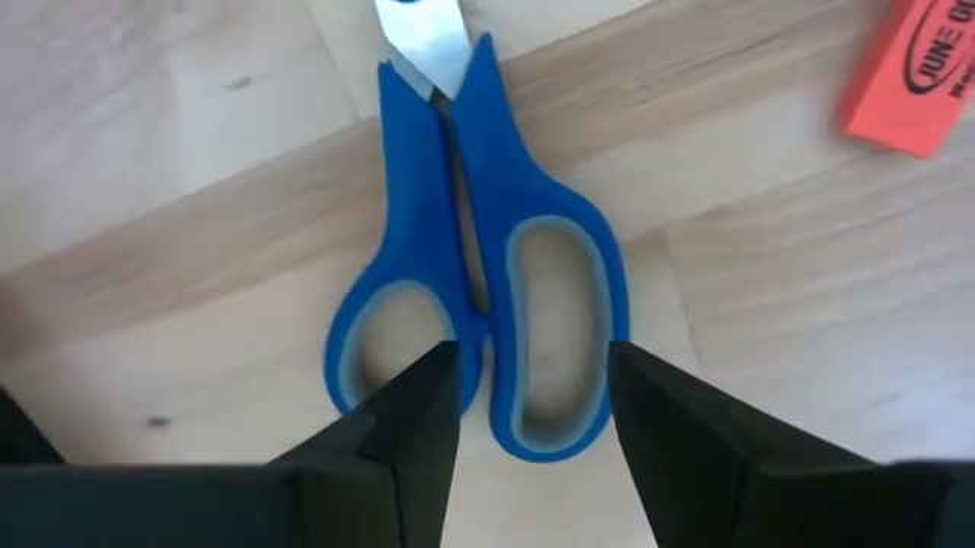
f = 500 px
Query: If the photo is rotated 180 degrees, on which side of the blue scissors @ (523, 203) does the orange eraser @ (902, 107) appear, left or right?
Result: left
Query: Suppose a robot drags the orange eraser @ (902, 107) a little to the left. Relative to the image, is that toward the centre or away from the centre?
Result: toward the centre
